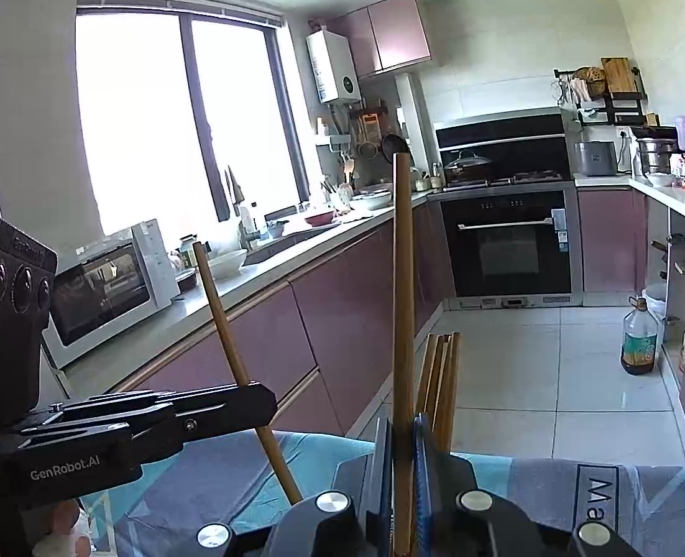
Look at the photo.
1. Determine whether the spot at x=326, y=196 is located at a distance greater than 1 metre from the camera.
yes
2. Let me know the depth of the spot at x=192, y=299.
Its depth is about 0.98 metres.
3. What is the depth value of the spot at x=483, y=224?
Around 2.12 metres.
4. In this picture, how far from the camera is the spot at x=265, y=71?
2.14 metres, roughly.
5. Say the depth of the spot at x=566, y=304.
It's about 2.01 metres away.
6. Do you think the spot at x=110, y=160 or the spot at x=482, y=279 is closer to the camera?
The spot at x=110, y=160 is the nearer one.
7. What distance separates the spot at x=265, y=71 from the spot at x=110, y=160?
Around 1.25 metres, point to point.
